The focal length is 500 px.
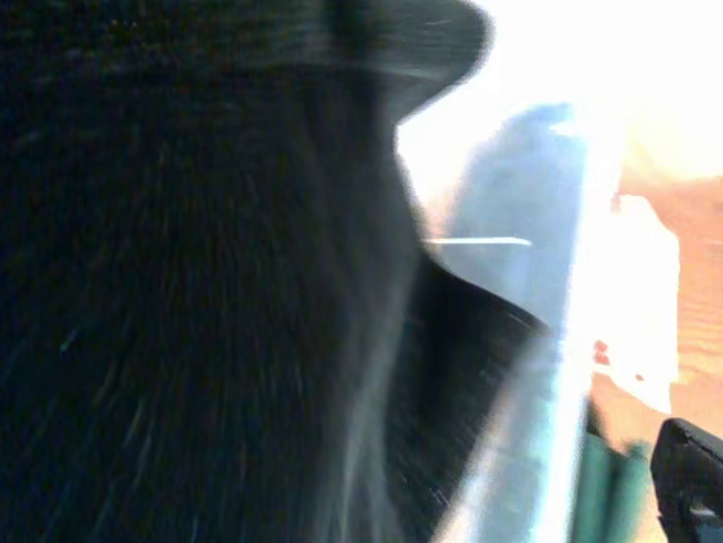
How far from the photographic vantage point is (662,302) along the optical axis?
0.462 m

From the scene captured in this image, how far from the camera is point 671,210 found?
1.893 feet

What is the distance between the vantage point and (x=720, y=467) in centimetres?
7.1

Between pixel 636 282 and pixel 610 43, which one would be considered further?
pixel 610 43

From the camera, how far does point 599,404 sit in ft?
1.499

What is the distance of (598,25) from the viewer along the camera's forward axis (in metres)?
0.494

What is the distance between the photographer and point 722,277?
65.8 cm

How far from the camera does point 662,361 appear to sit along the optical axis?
0.446 metres

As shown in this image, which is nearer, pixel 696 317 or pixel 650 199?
pixel 650 199

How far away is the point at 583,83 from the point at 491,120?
165mm

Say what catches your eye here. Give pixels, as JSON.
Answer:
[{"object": "container wall", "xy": [557, 300]}, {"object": "black garment", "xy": [142, 271]}]

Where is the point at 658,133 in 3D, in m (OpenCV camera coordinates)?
(0.360, -0.167, 0.569)

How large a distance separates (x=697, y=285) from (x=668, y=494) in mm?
645

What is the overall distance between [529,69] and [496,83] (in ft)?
0.178

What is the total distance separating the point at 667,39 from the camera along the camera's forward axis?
49.5cm

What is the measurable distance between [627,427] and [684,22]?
0.415m

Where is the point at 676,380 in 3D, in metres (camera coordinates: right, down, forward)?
(0.371, 0.128, 0.551)
